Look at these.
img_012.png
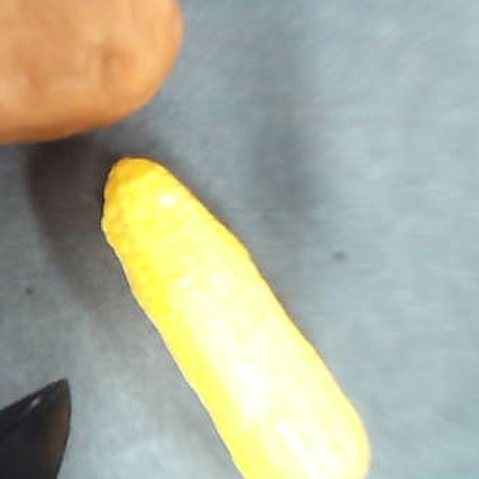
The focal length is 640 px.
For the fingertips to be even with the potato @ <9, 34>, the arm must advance 6.7 cm.
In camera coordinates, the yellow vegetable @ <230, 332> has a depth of 20.2 cm.
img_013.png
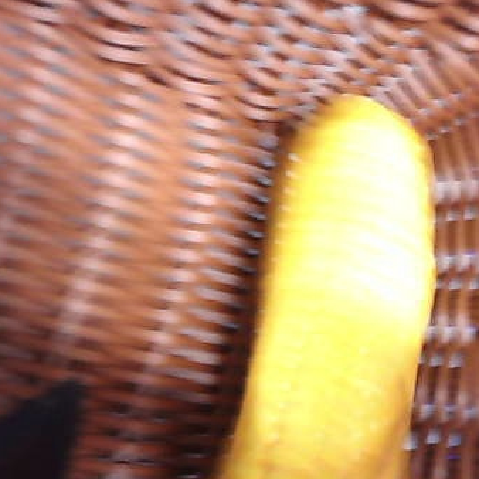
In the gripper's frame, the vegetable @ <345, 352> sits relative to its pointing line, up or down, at 1.0 cm up.
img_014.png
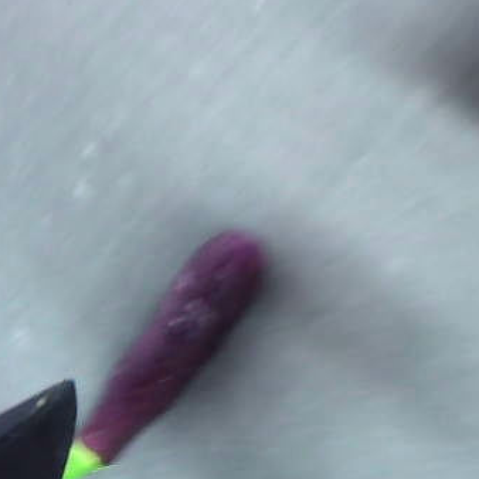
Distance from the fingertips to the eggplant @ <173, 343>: 22.3 cm.
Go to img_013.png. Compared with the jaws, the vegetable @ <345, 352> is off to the right.
